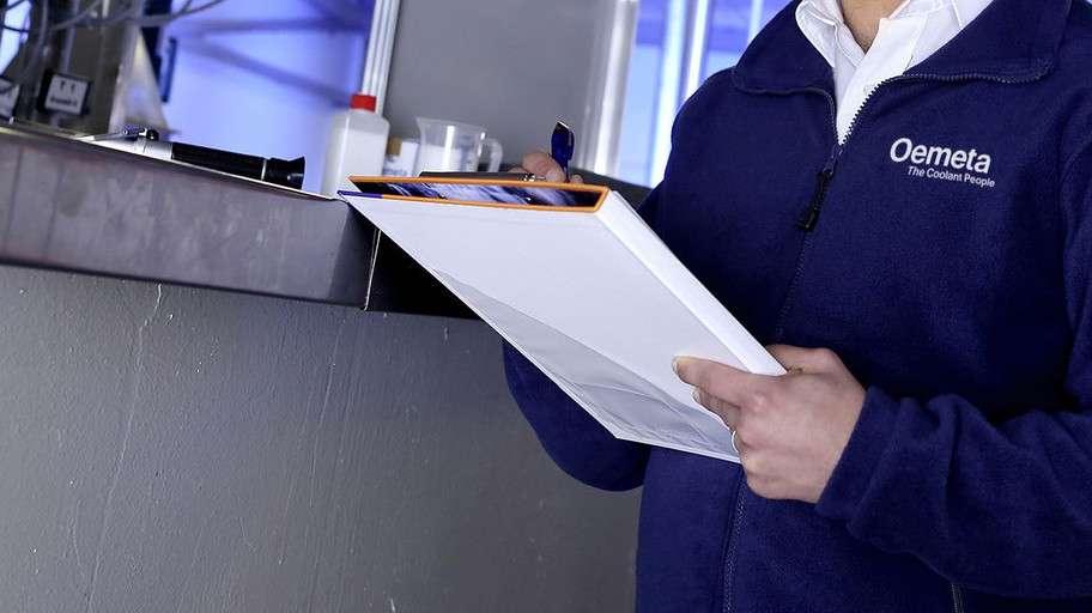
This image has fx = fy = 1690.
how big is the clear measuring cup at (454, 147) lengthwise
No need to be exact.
~0.1 metres

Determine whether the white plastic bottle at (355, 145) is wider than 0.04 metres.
yes

